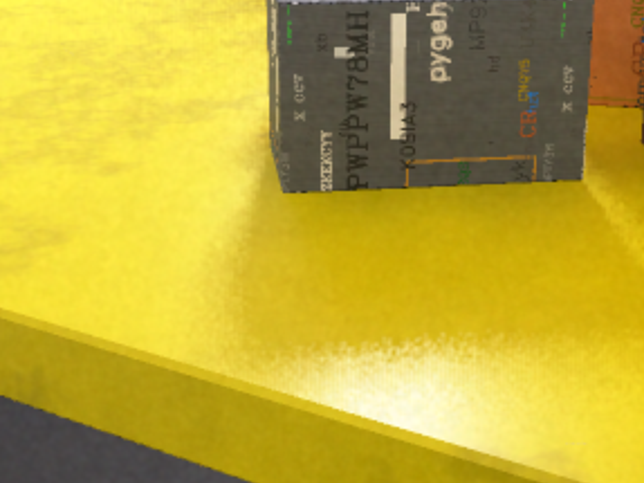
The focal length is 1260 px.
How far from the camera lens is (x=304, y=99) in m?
0.46

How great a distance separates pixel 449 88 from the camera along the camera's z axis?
1.524 ft

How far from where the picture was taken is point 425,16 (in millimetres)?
454

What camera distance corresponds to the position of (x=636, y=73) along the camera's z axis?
578 millimetres

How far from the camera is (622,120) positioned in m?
0.56

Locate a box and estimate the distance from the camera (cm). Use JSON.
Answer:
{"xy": [427, 79], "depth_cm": 46.2}

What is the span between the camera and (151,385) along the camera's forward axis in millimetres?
348

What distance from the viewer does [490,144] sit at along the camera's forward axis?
474 millimetres
